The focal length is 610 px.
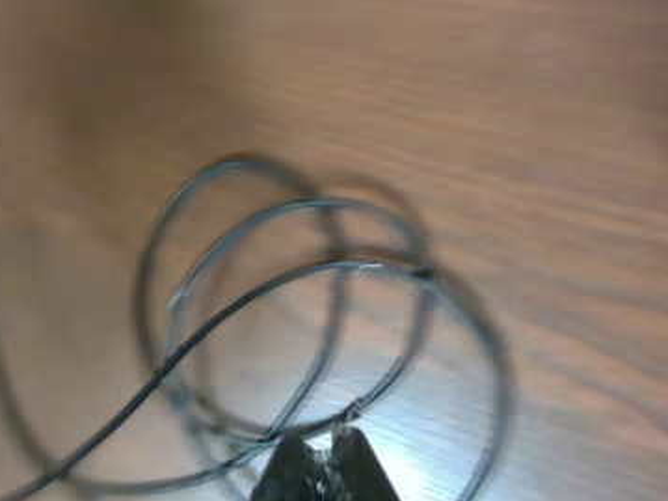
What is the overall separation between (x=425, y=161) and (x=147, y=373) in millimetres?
183

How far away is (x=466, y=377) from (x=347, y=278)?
0.069 meters

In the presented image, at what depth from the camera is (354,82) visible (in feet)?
0.945

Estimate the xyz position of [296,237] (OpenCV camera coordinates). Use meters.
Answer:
(-0.018, -0.006, 0.294)

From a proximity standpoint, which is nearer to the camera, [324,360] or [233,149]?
[324,360]

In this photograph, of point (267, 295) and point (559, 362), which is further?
point (267, 295)

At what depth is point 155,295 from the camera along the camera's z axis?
321mm

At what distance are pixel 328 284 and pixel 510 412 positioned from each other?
98 mm

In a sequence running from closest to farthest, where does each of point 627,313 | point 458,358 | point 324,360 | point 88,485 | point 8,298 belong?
point 627,313
point 458,358
point 324,360
point 88,485
point 8,298

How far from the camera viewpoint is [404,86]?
0.917ft

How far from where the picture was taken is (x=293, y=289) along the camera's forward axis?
0.293m

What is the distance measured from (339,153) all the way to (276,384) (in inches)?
4.55

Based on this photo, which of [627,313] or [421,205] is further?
[421,205]

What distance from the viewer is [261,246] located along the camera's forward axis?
0.300 m

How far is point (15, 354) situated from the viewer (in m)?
0.355

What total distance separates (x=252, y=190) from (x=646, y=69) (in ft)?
0.591

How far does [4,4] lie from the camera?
0.373 metres

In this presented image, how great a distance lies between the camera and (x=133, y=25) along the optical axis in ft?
1.104

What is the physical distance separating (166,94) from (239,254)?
0.099 metres

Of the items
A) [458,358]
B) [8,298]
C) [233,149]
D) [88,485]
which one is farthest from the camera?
[8,298]

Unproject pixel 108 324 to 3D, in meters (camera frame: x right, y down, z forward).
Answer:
(-0.126, 0.042, 0.331)

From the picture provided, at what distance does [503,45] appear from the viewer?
0.265 meters

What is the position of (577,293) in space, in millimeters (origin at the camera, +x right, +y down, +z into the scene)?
(99, 18, 249)
